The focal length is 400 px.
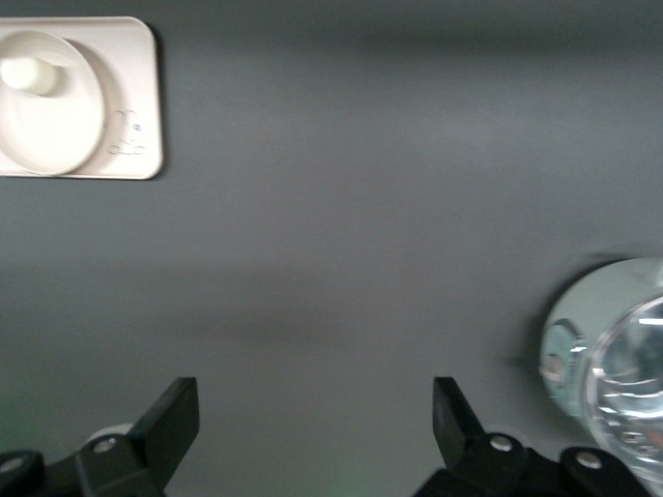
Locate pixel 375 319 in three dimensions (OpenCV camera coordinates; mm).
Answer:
(62, 104, 602)

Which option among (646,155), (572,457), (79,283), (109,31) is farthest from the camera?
(79,283)

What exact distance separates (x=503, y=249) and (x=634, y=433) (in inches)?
10.09

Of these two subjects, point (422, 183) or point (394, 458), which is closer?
point (422, 183)

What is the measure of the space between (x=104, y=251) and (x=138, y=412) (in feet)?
0.93

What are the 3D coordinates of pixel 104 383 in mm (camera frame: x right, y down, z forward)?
(-392, 228, 677)

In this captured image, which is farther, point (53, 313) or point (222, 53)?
point (53, 313)

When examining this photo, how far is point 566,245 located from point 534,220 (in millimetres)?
58

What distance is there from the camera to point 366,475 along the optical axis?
0.66 metres

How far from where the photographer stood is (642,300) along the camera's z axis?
43.1cm

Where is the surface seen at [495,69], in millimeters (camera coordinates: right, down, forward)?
(209, -233, 515)

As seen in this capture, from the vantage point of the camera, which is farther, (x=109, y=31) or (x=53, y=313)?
(x=53, y=313)

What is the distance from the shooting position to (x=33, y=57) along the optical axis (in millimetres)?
545

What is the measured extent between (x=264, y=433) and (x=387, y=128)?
1.708ft

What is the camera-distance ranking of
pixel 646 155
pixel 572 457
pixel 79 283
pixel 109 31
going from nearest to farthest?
pixel 572 457 < pixel 646 155 < pixel 109 31 < pixel 79 283

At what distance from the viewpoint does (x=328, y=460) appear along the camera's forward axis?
0.66 meters

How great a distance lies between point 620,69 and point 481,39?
0.579 feet

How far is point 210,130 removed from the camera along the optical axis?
57.1 cm

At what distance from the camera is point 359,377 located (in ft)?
2.05

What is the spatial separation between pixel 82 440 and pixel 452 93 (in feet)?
2.73

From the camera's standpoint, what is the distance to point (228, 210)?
592 millimetres

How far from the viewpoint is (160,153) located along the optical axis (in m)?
0.58

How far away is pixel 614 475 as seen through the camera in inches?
3.55
